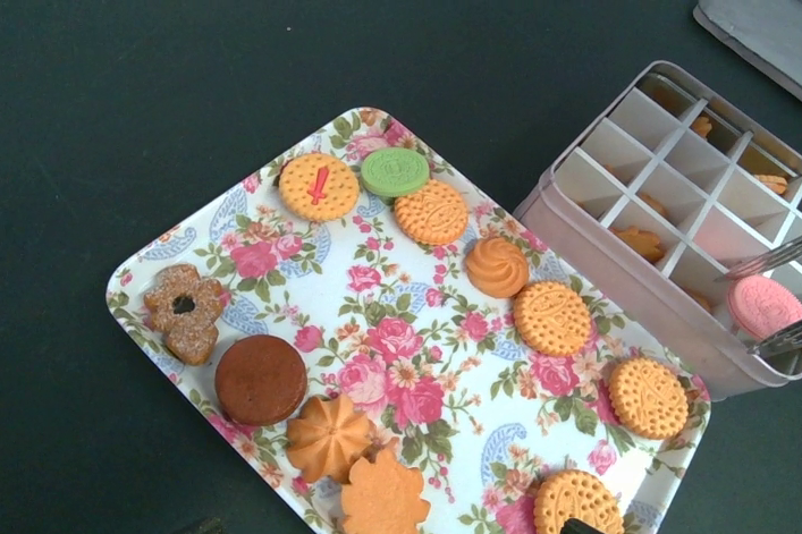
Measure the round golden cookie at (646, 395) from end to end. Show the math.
Actual size ≈ 4.7 cm
Edges: (634, 359), (661, 439)
Size in pixels = sqrt((661 - 634)^2 + (439 - 359)^2) = 84 px
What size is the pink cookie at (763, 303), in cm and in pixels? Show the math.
Actual size ≈ 3.3 cm
Edges: (750, 277), (777, 330)
Size in pixels = sqrt((777 - 750)^2 + (330 - 277)^2) = 59 px
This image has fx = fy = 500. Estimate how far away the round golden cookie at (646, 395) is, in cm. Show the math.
Depth = focal length * actual size / size in pixels = 500 * 4.7 / 84 = 28.0 cm
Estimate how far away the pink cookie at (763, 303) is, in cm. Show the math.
Depth = focal length * actual size / size in pixels = 500 * 3.3 / 59 = 28.0 cm
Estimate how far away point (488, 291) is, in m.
0.30
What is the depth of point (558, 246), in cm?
31.2
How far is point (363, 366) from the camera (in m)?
0.27
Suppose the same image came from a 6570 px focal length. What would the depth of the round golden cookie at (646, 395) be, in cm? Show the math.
Depth = focal length * actual size / size in pixels = 6570 * 4.7 / 84 = 367.6 cm
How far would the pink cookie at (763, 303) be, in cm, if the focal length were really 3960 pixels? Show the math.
Depth = focal length * actual size / size in pixels = 3960 * 3.3 / 59 = 221.5 cm
